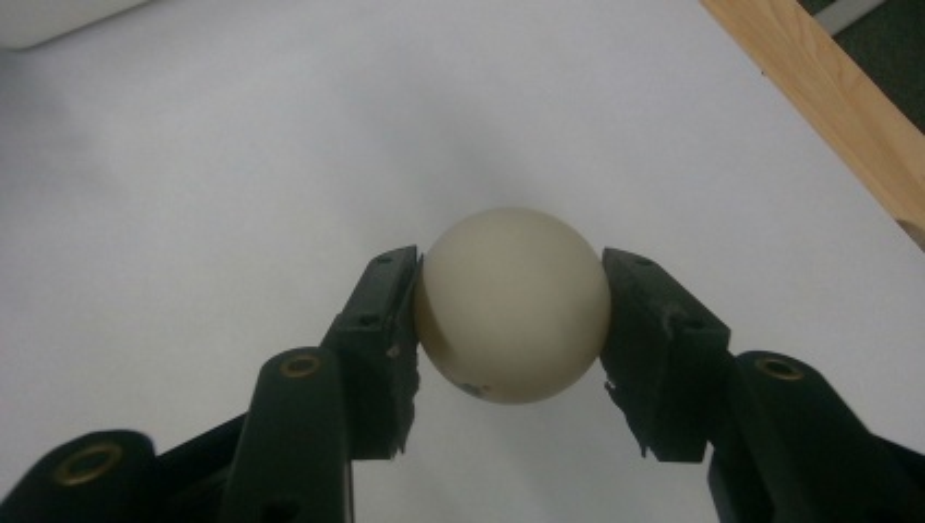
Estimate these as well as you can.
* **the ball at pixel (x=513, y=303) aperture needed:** 3.6 cm
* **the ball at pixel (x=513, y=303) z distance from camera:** 8.7 cm
